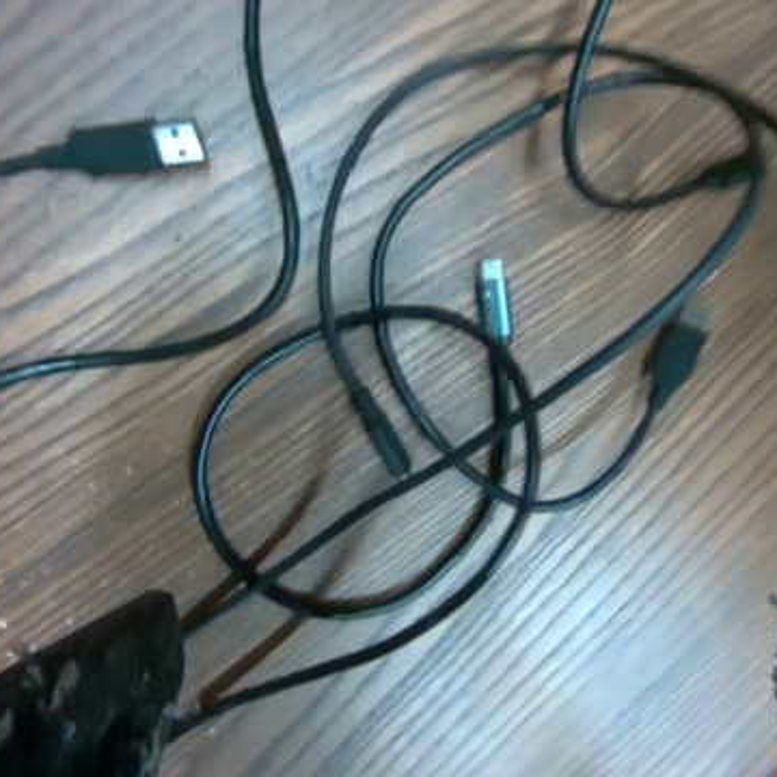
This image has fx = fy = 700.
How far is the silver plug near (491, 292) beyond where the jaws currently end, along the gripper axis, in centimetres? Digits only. 17.7
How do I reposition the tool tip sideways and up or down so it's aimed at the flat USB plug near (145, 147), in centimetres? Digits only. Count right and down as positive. -10.5, -4.5
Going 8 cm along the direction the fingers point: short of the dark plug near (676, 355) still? Yes.
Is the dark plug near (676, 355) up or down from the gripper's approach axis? down
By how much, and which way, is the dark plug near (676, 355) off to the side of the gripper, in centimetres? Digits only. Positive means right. 7.5
